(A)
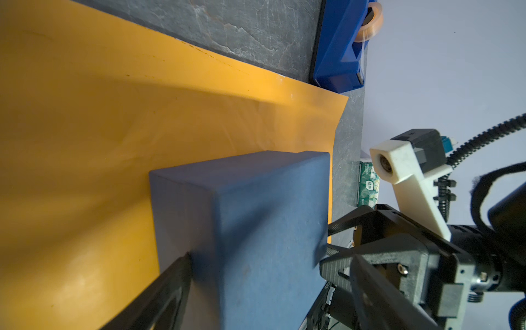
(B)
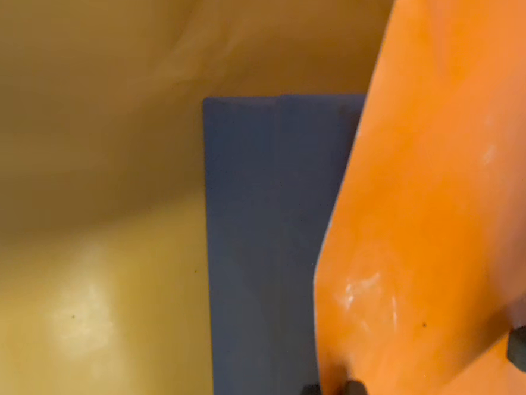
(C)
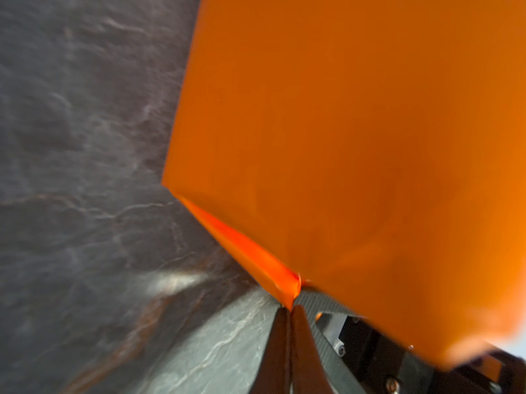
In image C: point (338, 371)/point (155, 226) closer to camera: point (155, 226)
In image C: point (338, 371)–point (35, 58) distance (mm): 144
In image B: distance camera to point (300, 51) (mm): 156
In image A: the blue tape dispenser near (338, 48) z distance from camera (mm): 262
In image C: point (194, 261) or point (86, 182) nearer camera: point (86, 182)
